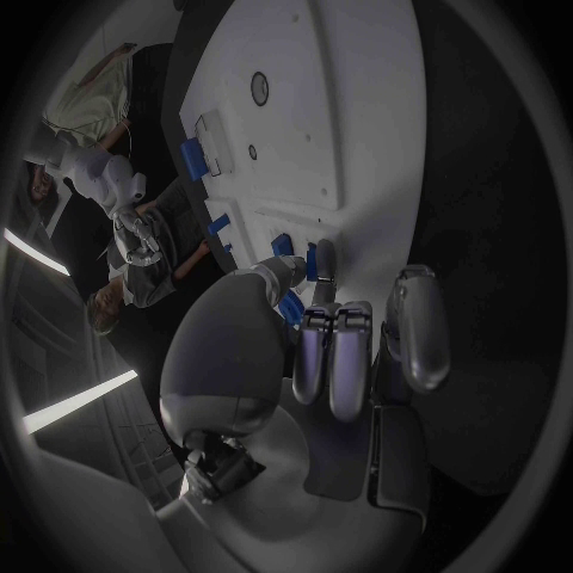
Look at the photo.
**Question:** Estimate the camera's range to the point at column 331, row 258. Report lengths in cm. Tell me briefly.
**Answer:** About 12.7 cm.

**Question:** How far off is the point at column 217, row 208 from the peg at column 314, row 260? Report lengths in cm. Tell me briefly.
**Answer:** It's about 23.7 cm.

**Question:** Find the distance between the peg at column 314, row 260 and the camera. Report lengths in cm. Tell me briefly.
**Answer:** About 14.0 cm from the camera.

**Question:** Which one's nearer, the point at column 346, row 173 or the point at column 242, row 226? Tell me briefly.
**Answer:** The point at column 346, row 173 is closest.

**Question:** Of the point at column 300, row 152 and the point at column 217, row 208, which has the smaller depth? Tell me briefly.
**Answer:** Looks like the point at column 300, row 152.

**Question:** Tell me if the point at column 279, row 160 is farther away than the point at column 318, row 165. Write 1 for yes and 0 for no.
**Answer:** 1

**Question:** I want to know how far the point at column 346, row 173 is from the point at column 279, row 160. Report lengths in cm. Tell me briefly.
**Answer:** That's roughly 5.7 cm.

